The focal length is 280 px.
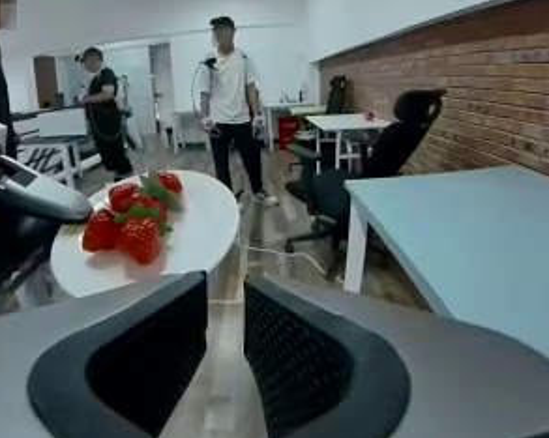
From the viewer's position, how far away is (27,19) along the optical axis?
10.890ft

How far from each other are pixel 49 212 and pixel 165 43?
17.623 feet

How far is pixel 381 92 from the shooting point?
2.280 meters

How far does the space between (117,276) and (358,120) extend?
97.20 inches

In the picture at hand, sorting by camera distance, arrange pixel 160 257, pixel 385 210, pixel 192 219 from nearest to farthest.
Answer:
1. pixel 160 257
2. pixel 192 219
3. pixel 385 210

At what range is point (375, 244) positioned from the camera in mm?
1850

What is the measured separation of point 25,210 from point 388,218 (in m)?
0.756

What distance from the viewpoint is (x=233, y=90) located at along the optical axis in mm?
2085

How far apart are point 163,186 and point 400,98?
1186mm

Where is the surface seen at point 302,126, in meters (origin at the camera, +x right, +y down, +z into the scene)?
(0.435, -1.318, 3.988)

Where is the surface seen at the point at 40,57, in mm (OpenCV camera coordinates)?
(-4966, -3173, 4045)

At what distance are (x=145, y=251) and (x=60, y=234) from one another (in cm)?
8.6

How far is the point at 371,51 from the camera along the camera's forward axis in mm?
2270

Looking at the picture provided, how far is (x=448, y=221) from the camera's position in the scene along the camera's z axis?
2.314ft

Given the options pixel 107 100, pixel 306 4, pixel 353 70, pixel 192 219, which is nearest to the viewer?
pixel 192 219

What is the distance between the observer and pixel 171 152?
4.635m

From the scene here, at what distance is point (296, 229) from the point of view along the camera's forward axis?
7.363 feet

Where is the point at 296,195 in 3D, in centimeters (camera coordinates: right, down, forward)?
(13.8, -13.9, 175.1)

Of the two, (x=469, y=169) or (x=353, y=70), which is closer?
(x=469, y=169)

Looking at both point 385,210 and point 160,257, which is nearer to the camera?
point 160,257

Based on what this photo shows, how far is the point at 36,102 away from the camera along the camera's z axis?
4.195 m

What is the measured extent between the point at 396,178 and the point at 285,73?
13.420ft

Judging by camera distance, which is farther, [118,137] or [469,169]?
[118,137]
